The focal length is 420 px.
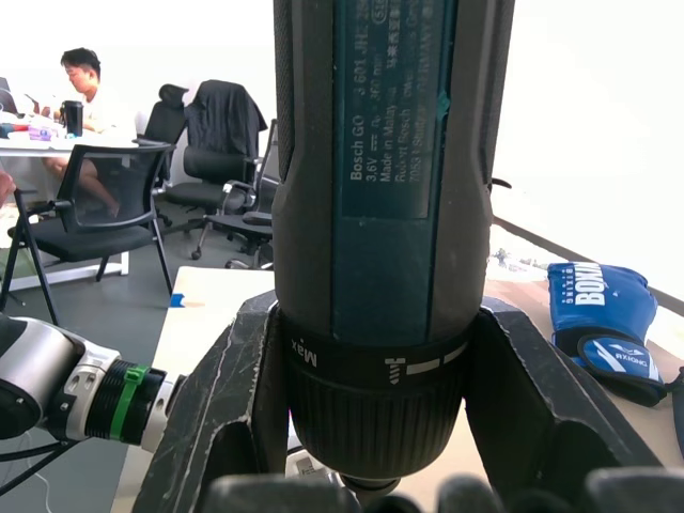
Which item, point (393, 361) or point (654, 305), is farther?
point (654, 305)

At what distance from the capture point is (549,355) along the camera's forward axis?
6.5 centimetres

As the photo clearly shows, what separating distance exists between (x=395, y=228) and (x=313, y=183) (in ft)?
0.05

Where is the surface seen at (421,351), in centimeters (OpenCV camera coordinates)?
(1.3, 1.6, 6.8)

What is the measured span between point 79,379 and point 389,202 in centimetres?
33.1

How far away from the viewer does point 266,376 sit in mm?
63

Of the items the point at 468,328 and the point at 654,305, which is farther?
the point at 654,305

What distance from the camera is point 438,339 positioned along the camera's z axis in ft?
0.23

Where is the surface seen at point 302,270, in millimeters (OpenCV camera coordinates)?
(-7, 3, 67)

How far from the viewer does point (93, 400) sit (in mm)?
301

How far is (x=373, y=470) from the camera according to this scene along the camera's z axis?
81 millimetres

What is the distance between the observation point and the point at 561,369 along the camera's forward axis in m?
0.06

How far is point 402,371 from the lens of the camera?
2.71 inches

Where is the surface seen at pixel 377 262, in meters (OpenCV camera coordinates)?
(0.005, 0.002, 0.063)

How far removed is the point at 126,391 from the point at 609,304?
658 mm

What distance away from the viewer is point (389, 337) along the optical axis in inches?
2.62

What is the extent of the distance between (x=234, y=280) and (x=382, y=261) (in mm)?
645

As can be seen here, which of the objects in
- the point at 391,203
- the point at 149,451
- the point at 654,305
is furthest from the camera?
the point at 654,305

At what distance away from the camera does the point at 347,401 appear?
7.3cm

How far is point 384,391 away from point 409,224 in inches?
1.14

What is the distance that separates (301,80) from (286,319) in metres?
0.04

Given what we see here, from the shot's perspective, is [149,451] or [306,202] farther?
[149,451]

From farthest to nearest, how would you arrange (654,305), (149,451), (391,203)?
(654,305)
(149,451)
(391,203)
